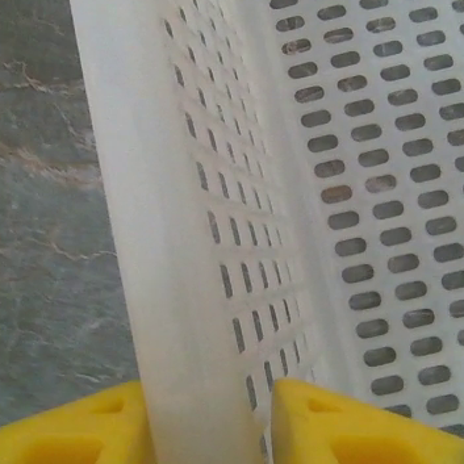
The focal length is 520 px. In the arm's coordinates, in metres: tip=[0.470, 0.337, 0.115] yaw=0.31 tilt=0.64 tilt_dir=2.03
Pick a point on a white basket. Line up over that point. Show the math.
White basket: pixel (362, 115)
Where the gripper would land: (218, 403)
Error right in the image ~ 0.043 m
Error up in the image ~ 0.084 m
Image right, in the arm's axes = (cos(yaw), sin(yaw)) = (cos(0.31), sin(0.31)) = (0.952, 0.305)
Image up, in the arm's axes = (-sin(yaw), cos(yaw)) = (-0.305, 0.952)
Move = error right * image right + error up * image up = 0.043 * (0.952, 0.305) + 0.084 * (-0.305, 0.952) = (0.015, 0.093) m
Goal = tip + move = (0.470, 0.337) + (0.015, 0.093) = (0.485, 0.430) m
Length of the move = sqrt(0.015**2 + 0.093**2) = 0.094 m
Lined up already (within 0.02 m)? 0.094 >= 0.02, so no
